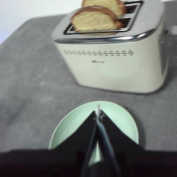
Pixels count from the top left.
To center on the plate at column 121, row 119, the arm must translate right.
Measured from the fingertips, the bread at column 94, row 20 is 27.7 cm away.
To bring the jaws onto the plate at column 121, row 119 vertically in the wrist view, the gripper should travel 16.2 cm down.
Measured from the camera, the plate at column 121, row 119 is 41.6 cm away.
